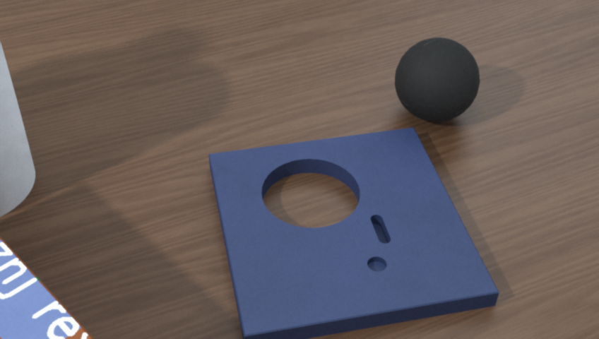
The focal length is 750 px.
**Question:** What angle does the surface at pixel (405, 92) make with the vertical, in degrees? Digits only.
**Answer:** 0

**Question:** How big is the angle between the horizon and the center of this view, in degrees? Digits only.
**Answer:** 43

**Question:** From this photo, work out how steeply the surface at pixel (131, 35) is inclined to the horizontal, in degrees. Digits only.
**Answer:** 0

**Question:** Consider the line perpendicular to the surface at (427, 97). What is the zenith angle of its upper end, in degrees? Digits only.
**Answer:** 80

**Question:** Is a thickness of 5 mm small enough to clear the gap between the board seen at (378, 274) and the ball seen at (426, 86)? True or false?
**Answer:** true

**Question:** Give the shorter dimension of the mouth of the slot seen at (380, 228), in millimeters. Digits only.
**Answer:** 5

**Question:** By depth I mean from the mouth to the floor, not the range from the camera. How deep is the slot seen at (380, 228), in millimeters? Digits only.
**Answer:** 6

